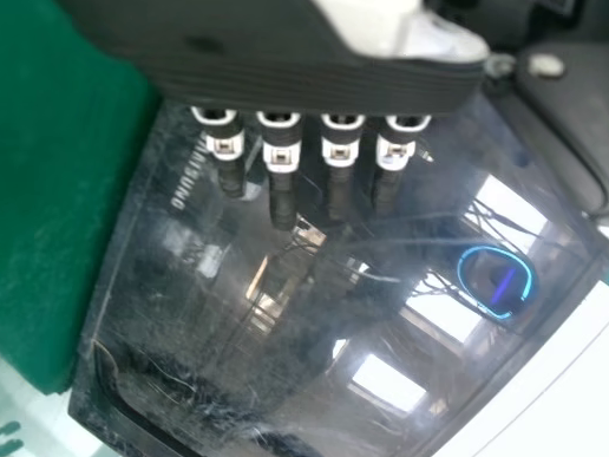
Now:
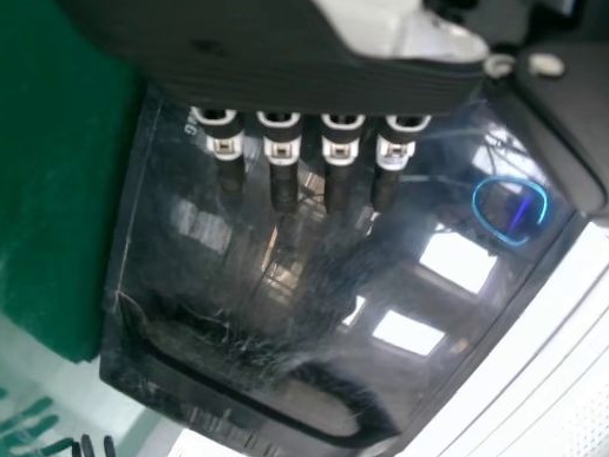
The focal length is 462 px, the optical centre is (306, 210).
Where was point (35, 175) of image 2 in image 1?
[24, 234]
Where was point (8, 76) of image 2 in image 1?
[4, 148]
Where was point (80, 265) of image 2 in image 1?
[61, 311]
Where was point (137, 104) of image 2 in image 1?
[132, 168]
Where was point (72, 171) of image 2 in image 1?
[60, 230]
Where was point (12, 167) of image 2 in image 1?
[1, 228]
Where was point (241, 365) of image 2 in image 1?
[203, 426]
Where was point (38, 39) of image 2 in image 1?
[35, 114]
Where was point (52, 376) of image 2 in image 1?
[23, 401]
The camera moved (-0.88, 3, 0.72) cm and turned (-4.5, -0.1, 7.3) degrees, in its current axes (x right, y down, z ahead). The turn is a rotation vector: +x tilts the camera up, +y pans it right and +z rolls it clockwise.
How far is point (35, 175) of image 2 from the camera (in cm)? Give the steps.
Match in image 1: (24, 234)
Lens distortion: too large to triangulate
Estimated depth ≈ 19.5 cm
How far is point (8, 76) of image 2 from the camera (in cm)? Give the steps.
Match in image 1: (4, 148)
Lens distortion: too large to triangulate
Estimated depth ≈ 15.1 cm
